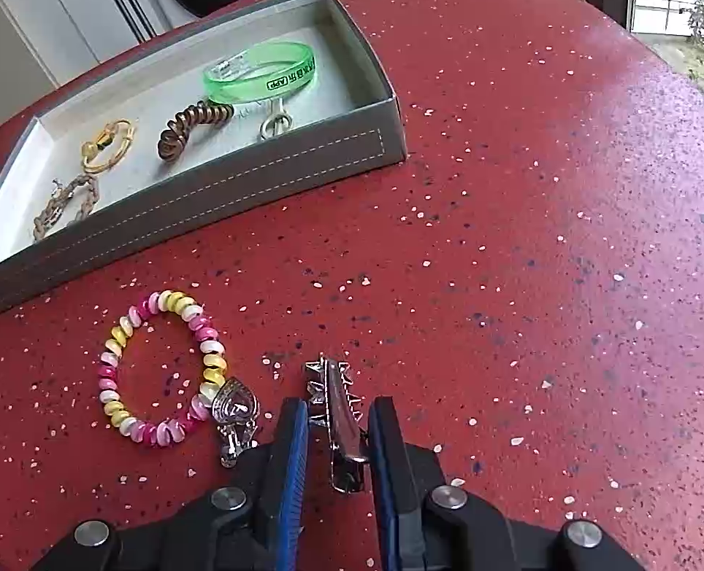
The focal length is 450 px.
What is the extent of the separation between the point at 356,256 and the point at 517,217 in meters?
0.07

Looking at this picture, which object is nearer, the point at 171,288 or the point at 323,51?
the point at 171,288

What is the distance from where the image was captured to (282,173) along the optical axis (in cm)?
20.1

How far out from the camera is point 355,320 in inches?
6.68

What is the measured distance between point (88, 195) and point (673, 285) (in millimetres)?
320

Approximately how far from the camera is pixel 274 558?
0.07 m

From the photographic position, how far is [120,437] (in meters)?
0.16

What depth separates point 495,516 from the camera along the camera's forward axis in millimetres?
71

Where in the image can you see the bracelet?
(161, 368)

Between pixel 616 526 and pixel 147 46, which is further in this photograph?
pixel 147 46

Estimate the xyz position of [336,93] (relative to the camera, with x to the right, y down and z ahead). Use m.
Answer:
(-0.009, -0.115, 0.252)

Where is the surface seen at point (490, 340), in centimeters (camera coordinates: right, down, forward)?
(4.9, 1.9, 15.3)

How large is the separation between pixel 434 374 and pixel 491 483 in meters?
0.04

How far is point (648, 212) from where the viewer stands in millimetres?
165

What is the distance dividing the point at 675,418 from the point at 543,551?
0.09 meters

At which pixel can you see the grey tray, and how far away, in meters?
(201,211), 0.209 meters

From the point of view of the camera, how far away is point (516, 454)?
129 millimetres

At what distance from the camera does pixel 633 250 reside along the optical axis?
157 mm

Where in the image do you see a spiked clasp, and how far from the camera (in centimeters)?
(341, 423), 12.7 centimeters
